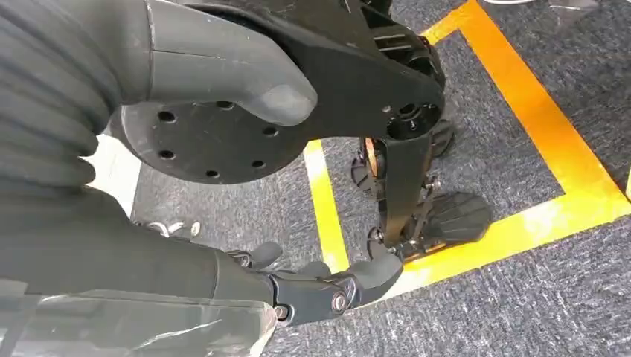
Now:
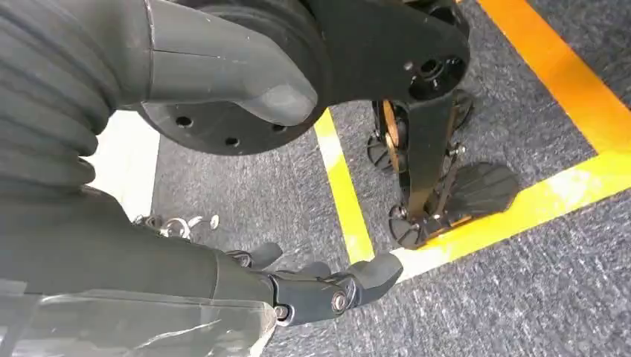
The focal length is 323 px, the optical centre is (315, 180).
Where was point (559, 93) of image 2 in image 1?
[533, 132]
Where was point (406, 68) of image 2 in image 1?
[385, 111]
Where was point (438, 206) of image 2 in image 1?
[414, 231]
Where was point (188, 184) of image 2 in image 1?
[172, 188]
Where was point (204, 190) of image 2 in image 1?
[187, 196]
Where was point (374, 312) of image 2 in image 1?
[347, 332]
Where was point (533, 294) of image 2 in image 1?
[498, 324]
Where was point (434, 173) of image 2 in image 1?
[410, 203]
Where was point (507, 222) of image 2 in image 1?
[478, 252]
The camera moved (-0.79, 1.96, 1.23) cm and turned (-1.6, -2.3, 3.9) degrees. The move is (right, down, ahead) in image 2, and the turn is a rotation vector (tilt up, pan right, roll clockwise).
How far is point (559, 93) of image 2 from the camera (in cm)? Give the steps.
In image 1: (533, 132)
Lens distortion: small
Without the rotation = (533, 132) rotated by (1.6, 2.3, -3.9) degrees = (549, 106)
Disparity in y = 106 - 93 = 13 px
Pixels from centre = 106 - 180 = -74 px
Depth = (focal length * move down - pixels from centre * move ahead) / disparity = (323 * 1.96 - (-74) * 1.23) / 13 = (633.08 - (-91.02)) / 13 = 724.1 / 13 = 55.7 cm
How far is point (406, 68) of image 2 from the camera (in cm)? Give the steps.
In image 1: (385, 111)
Lens distortion: small
Without the rotation = (385, 111) rotated by (1.6, 2.3, -3.9) degrees = (394, 96)
Disparity in y = 96 - 68 = 28 px
Pixels from centre = 96 - 180 = -84 px
Depth = (focal length * move down - pixels from centre * move ahead) / disparity = (323 * 1.96 - (-84) * 1.23) / 28 = (633.08 - (-103.32)) / 28 = 736.4 / 28 = 26.3 cm
